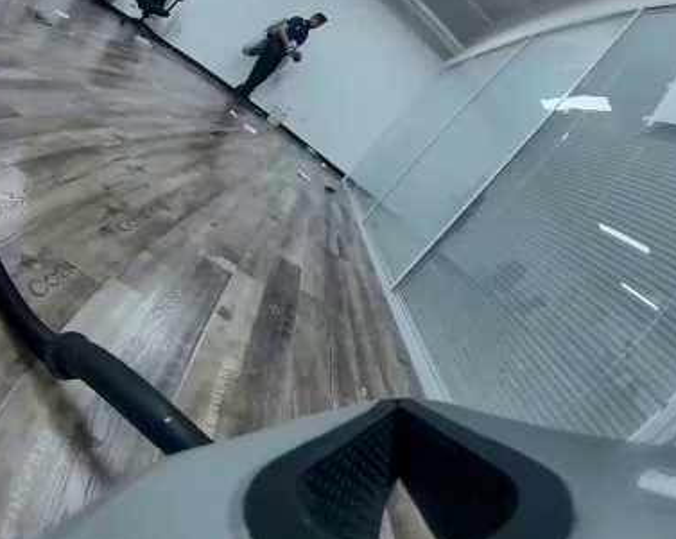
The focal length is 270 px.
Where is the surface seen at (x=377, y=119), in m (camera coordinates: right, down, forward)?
(0.575, -2.469, 4.092)

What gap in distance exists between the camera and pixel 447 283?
1096 millimetres

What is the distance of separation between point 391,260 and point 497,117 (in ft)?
3.874

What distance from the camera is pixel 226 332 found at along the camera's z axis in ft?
1.819

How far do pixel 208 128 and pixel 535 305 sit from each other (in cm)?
202.7

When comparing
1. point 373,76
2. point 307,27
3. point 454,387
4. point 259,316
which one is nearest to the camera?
point 259,316

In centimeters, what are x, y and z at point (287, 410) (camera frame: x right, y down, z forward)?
(-10.3, 26.9, 49.1)

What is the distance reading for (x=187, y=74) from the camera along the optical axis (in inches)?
105.84

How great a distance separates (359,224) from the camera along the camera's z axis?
7.922 feet

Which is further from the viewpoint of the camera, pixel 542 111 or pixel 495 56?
pixel 495 56

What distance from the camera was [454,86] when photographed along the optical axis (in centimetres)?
252.9

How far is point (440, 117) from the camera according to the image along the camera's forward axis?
2319 mm

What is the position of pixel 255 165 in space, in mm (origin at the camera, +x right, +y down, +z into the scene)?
(-538, -659, 1692)

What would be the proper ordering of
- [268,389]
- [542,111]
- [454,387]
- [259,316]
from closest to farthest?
[268,389]
[259,316]
[454,387]
[542,111]

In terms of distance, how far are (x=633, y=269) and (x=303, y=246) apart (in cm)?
117.6

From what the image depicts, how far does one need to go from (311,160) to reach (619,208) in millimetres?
3663

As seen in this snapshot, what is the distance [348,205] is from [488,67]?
2.027m

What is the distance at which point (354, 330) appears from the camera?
35.22 inches

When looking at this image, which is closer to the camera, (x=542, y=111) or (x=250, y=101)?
(x=542, y=111)

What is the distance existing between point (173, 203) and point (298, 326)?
1.736 feet

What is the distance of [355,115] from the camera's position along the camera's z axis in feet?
13.314

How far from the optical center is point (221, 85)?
146.11 inches

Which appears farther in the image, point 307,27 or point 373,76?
point 373,76
